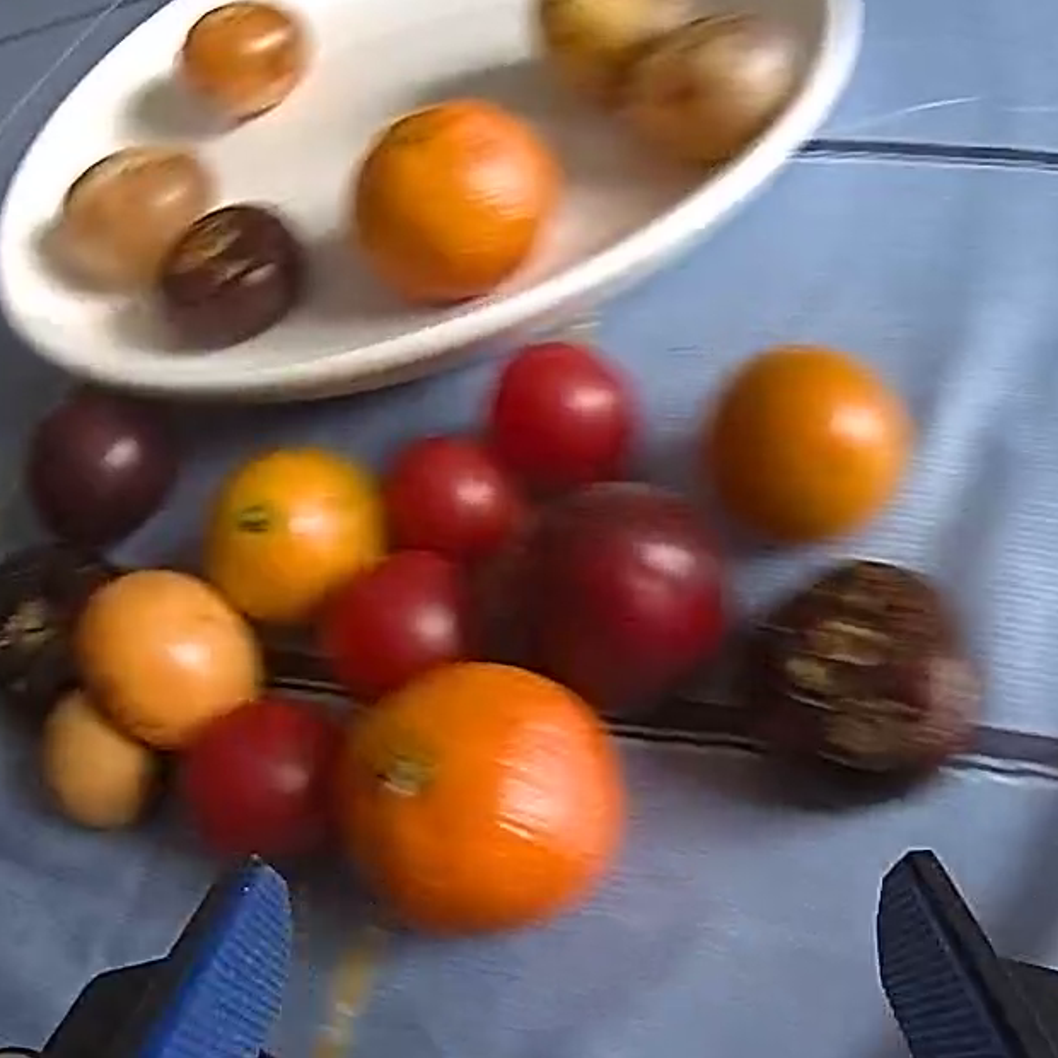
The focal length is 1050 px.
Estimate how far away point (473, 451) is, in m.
0.202
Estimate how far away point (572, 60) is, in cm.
25.0
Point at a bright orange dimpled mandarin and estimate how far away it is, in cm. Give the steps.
Pixel: (804, 442)
Edges: (713, 414), (899, 476)
Apparent size = sqrt((899 - 713)^2 + (476 - 414)^2) = 196 px
Actual size ≈ 3.5 cm
Depth = focal length * actual size / apparent size = 1050 * 3.5 / 196 = 18.8 cm
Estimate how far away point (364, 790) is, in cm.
15.9
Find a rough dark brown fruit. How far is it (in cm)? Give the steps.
Pixel: (860, 680)
Edges: (753, 641), (978, 696)
Apparent size = sqrt((978 - 753)^2 + (696 - 641)^2) = 232 px
Actual size ≈ 3.8 cm
Depth = focal length * actual size / apparent size = 1050 * 3.8 / 232 = 17.2 cm
